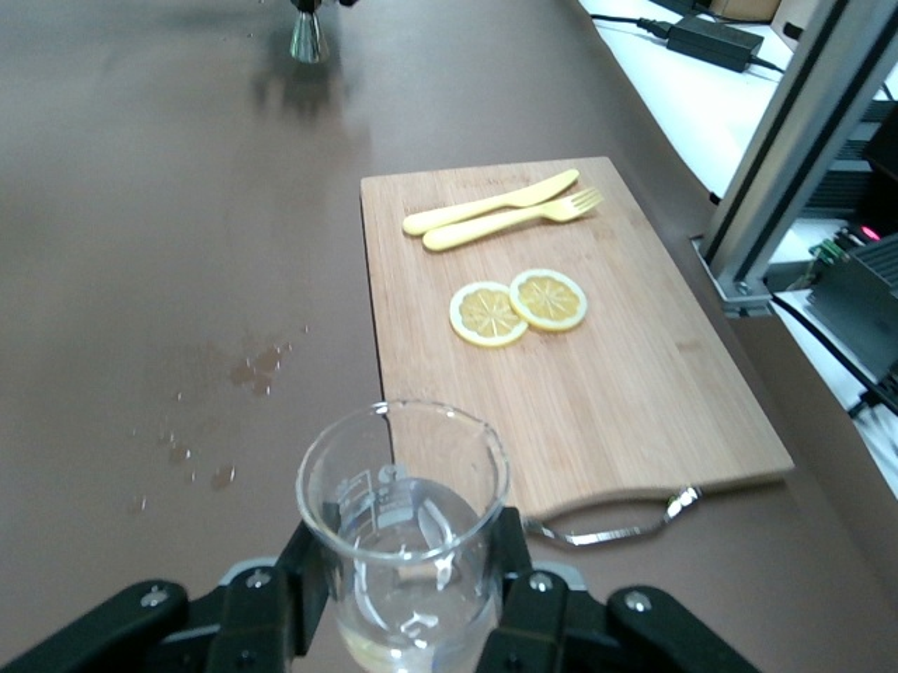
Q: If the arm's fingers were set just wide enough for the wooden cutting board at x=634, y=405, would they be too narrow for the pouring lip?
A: no
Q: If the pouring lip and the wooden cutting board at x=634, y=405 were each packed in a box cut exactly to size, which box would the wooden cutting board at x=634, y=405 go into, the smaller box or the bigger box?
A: the bigger box
